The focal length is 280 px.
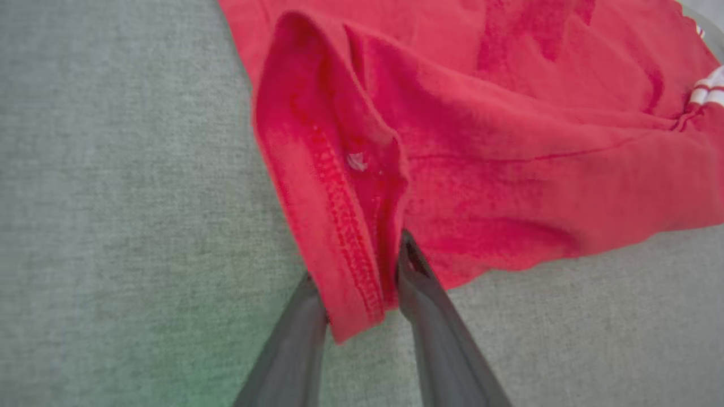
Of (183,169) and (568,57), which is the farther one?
(568,57)

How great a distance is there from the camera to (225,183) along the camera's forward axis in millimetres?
90

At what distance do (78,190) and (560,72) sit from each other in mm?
212

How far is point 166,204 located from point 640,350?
0.671ft

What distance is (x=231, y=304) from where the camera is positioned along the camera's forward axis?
0.081 m

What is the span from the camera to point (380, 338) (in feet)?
0.295

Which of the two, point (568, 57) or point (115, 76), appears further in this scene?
point (568, 57)

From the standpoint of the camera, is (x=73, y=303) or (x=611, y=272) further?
(x=611, y=272)

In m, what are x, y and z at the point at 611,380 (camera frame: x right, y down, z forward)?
(0.109, 0.080, 0.114)

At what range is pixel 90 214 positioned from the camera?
0.078 meters

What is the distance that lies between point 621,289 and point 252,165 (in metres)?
0.170

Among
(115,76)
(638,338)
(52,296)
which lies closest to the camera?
(52,296)

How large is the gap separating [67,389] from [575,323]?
173 millimetres

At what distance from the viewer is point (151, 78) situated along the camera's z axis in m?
0.094

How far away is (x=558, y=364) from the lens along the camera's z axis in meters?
0.107

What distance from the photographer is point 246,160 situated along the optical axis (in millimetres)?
93

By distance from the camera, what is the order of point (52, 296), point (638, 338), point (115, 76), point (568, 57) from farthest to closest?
point (568, 57) > point (638, 338) > point (115, 76) > point (52, 296)

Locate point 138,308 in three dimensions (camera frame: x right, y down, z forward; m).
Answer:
(-0.061, 0.031, 0.075)

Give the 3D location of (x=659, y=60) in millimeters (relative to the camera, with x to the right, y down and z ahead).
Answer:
(192, -86, 167)

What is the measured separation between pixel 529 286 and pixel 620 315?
55 millimetres

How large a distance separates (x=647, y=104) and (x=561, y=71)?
0.062m

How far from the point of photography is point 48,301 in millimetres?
71

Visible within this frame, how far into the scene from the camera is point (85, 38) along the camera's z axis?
93 mm
